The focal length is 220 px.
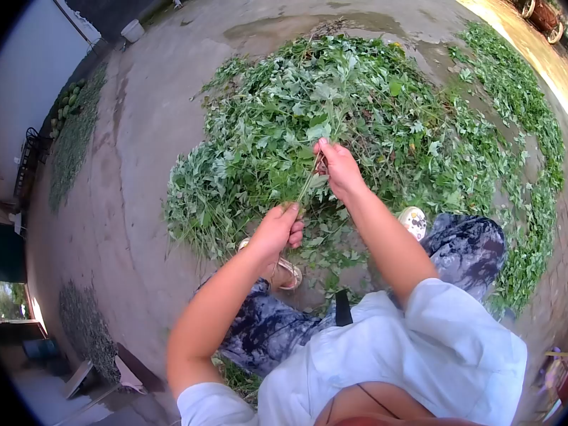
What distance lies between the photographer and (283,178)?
2.041ft

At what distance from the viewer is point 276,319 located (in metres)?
0.407

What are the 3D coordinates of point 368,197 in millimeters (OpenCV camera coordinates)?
(137, -25, 336)

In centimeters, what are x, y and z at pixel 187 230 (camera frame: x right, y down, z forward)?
(-38.8, 7.2, 80.9)

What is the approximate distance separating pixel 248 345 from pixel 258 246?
0.207 m

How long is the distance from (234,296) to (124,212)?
3.810 ft

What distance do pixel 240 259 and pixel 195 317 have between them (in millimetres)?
106

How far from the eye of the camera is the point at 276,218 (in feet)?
1.080

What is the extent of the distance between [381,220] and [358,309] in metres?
0.197

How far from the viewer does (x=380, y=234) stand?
1.054 ft

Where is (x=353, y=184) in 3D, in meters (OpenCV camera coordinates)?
(0.112, -0.046, 0.338)

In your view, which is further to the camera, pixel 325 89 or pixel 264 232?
pixel 325 89

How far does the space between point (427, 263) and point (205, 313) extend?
1.139 ft

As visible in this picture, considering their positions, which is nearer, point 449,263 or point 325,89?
point 449,263

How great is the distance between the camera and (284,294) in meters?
0.784

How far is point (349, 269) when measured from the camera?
0.745 m

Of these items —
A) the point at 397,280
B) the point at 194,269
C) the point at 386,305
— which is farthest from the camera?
the point at 194,269

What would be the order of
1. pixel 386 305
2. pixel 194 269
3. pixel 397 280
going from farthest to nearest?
pixel 194 269, pixel 386 305, pixel 397 280

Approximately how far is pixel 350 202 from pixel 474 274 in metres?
0.269

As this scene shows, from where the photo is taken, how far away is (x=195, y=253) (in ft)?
2.858

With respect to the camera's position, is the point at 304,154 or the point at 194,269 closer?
the point at 304,154

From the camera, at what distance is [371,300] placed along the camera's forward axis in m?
0.408

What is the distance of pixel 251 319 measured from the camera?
370mm
